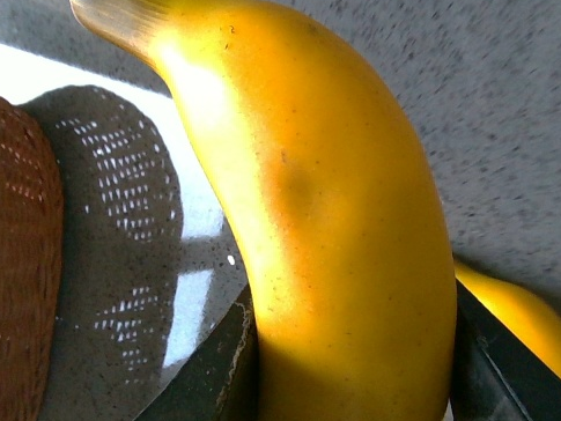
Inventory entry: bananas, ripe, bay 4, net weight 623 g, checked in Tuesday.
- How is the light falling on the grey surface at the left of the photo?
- Bright light falls across it in patches, with dark shadows dotted by small spots of light.
- Which is nearer to us in this shot, the point at (58, 83) or the point at (472, 103)?
- The point at (472, 103).
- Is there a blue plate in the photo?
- No, there is no blue plate in view.
- Ranking the banana at (326, 257) and the point at (486, 282) by distance from the camera, which comes out farther?
- The point at (486, 282).
- Depth to the point at (435, 91), please.
- 19.8 cm.
- How far away does the point at (532, 75) sit from the point where this was shot?
- 18.0 cm.
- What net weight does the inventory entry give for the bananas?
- 623 g
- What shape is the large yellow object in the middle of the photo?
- Long and curved
